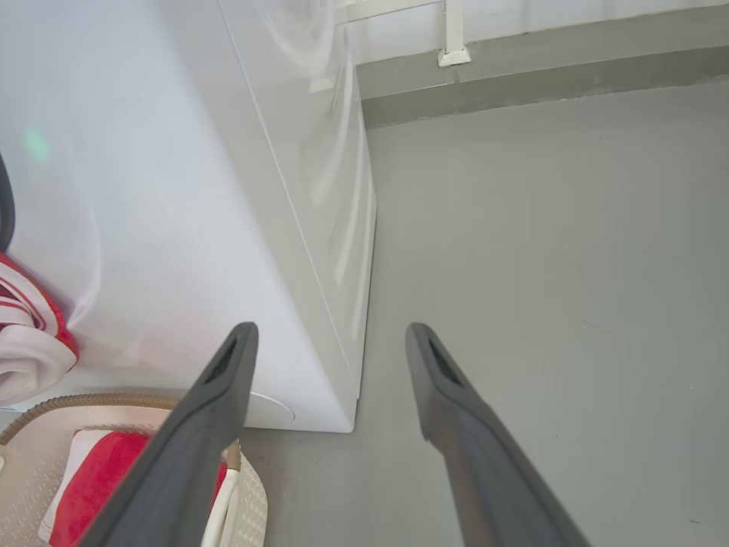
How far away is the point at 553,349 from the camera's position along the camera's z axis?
1.540 ft

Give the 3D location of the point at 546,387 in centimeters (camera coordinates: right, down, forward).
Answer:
(20.0, 12.8, 43.9)

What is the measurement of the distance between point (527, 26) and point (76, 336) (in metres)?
1.149

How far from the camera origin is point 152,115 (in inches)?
5.76

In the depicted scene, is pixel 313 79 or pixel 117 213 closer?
pixel 117 213

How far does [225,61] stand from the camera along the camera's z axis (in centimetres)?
16.4

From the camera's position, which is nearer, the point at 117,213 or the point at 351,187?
the point at 117,213

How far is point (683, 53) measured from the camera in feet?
2.521

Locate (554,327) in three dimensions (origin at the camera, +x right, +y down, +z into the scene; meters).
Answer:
(0.232, 0.067, 0.488)

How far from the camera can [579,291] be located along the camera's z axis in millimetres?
518

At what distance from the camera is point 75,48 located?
127 mm

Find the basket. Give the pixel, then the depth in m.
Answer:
[23,471], 0.351 m

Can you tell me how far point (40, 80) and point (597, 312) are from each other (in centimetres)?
56.9

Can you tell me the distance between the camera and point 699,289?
1.612 ft

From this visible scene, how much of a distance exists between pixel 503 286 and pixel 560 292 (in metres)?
0.068

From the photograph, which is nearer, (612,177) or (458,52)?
(612,177)

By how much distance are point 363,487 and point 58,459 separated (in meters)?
0.353

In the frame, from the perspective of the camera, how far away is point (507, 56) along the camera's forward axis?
882 mm
